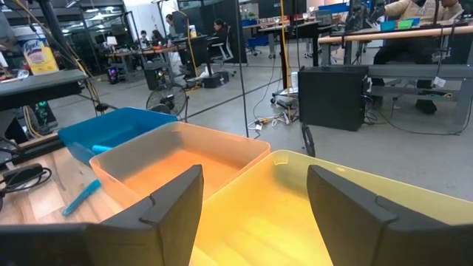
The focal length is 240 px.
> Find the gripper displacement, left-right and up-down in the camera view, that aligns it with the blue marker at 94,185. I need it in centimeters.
26.9 centimetres left / 18.7 centimetres down
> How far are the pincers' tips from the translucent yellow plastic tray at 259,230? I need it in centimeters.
~21.4 centimetres
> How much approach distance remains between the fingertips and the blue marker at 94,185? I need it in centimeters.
~28.1 centimetres
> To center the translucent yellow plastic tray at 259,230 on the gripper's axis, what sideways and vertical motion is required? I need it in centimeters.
2.0 centimetres right / 16.0 centimetres down
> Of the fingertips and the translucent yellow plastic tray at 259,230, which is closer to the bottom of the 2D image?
the translucent yellow plastic tray at 259,230
